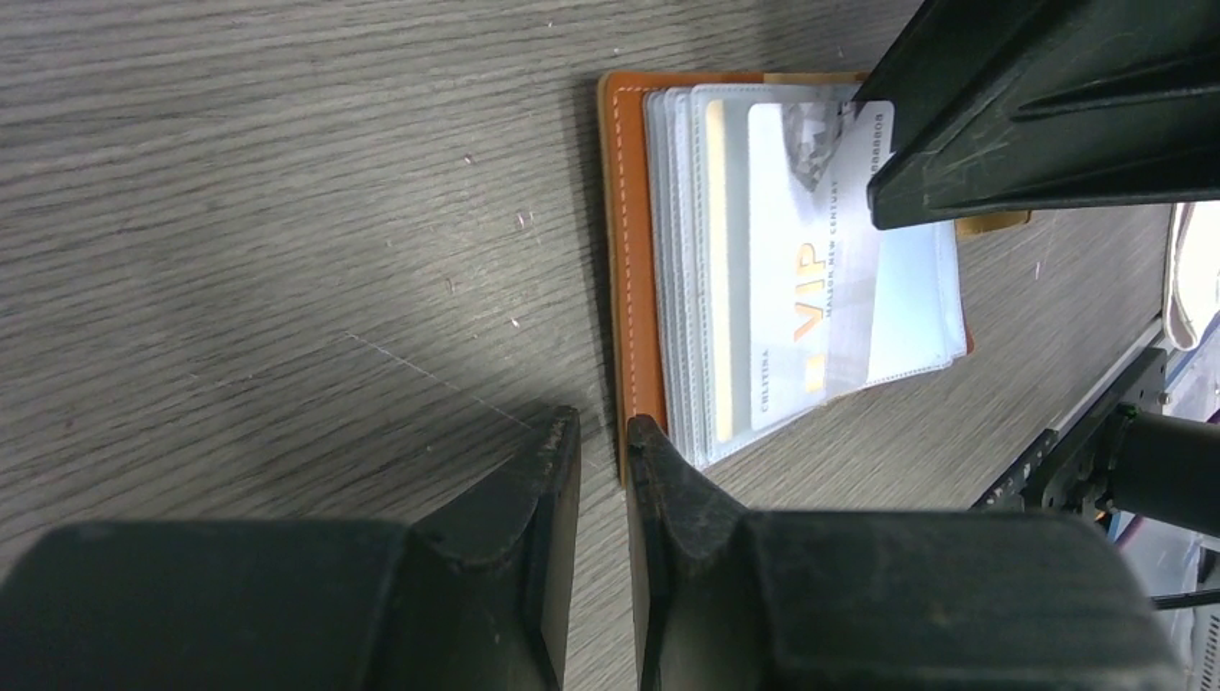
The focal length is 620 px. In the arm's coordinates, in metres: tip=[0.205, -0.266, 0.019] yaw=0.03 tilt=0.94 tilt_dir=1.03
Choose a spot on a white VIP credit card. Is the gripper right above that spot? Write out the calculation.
White VIP credit card: at (802, 219)
Going straight down, the gripper lands at: (584, 419)
Offset right in the picture ≈ 0.056 m
Offset up in the picture ≈ 0.050 m
Picture right, in the arm's axes = (cos(yaw), sin(yaw)) = (cos(0.03), sin(0.03)) = (1.000, 0.030)
Picture up, in the arm's axes = (-sin(yaw), cos(yaw)) = (-0.030, 1.000)
Move = offset right · picture right + offset up · picture up = 0.056 · (1.000, 0.030) + 0.050 · (-0.030, 1.000) = (0.054, 0.052) m
New position = tip + move = (0.205, -0.266) + (0.054, 0.052) = (0.259, -0.214) m
Distance to move = √(0.054² + 0.052²) = 0.075 m
Lined up (within 0.02 m)? 0.075 ≥ 0.02, so no
